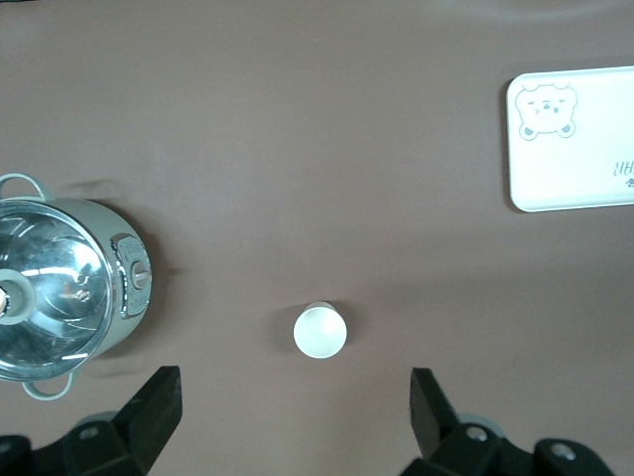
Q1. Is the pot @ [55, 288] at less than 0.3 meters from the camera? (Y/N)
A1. N

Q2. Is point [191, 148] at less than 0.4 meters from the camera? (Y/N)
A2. N

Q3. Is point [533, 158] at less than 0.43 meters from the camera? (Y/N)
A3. N

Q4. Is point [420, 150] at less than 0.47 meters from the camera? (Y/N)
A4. N

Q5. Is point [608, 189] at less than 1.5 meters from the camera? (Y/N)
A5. Y

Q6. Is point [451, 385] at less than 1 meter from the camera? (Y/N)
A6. Y

